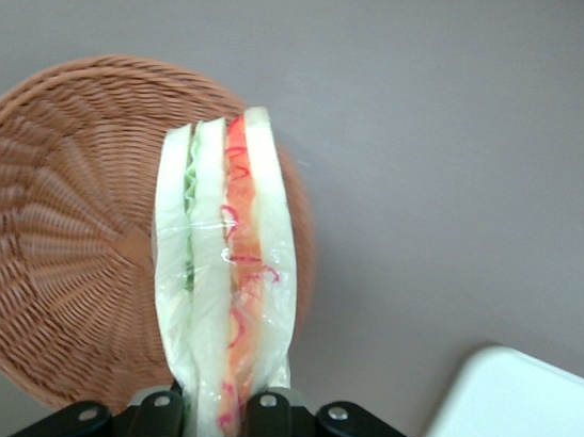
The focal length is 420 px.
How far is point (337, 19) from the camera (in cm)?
33.7
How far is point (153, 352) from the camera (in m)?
0.371
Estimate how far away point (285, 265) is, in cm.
13.8
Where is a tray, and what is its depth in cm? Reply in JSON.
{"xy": [511, 423], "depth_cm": 37.8}
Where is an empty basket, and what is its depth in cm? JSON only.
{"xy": [53, 252], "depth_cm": 36.5}
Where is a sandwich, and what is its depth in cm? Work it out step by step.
Location: (224, 274)
Edge pixels: (155, 297), (296, 296)
Size in pixels = √((296 - 155)² + (297 - 296)²) = 141 px
Physical size ≈ 4.6 cm
Depth = focal length · physical size / size in pixels = 420 · 4.6 / 141 = 13.7 cm
